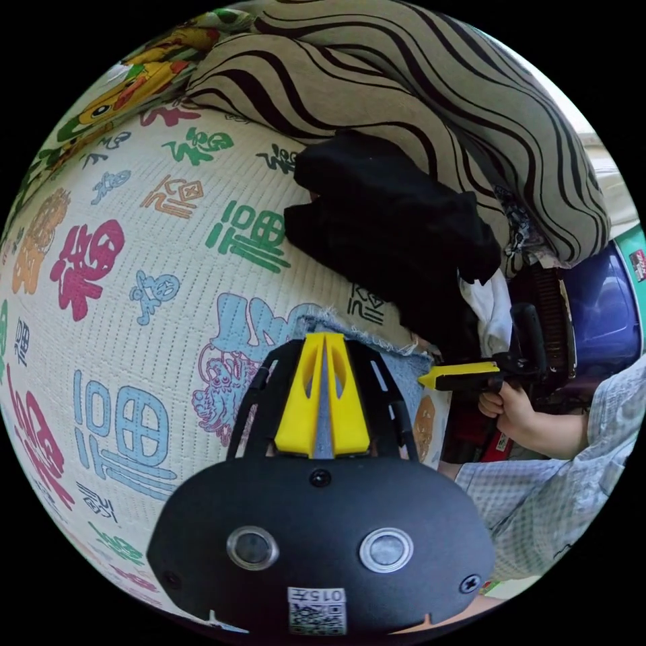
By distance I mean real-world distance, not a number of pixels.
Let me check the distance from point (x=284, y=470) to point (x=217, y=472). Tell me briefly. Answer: Somewhere around 2.3 cm.
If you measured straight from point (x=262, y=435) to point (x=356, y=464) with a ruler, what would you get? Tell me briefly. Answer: The distance is about 3.6 cm.
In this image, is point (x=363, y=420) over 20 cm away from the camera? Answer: no
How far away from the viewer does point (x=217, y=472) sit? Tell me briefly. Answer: Around 4.4 cm.
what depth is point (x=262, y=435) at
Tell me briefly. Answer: 6.3 cm.
